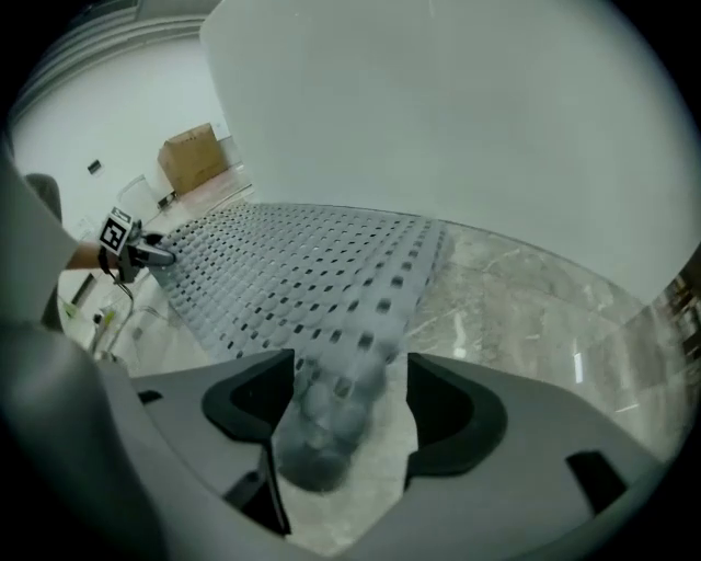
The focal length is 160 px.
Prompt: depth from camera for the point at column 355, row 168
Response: 29.8 cm

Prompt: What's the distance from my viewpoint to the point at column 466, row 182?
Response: 23.1 cm

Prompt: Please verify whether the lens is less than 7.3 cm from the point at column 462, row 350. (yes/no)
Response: no

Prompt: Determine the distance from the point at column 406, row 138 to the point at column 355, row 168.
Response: 11.5 cm

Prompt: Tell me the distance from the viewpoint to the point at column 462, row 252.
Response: 24.4 cm

